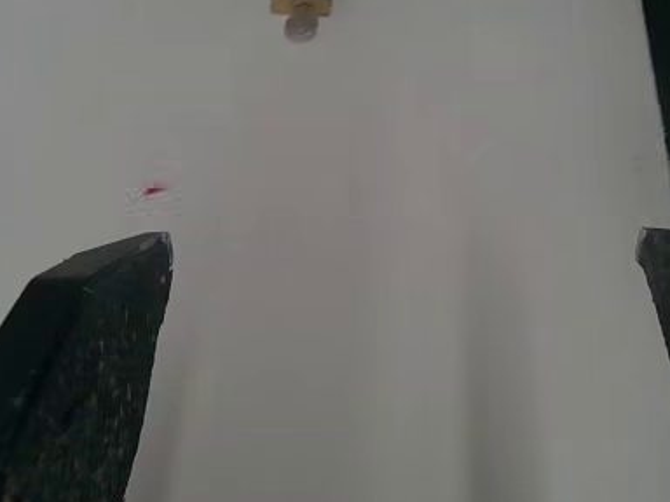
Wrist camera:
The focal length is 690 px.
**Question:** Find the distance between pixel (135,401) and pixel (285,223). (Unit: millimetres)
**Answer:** Estimated: 122mm.

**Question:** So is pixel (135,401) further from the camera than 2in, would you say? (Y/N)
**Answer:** Y.

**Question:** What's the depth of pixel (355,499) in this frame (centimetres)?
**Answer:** It's 16.5cm away.

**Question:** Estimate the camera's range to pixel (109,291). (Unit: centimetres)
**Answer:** Looks like 8.0cm.

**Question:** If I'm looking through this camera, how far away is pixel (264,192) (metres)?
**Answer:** Roughly 0.213m.

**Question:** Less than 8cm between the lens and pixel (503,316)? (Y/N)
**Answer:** N.

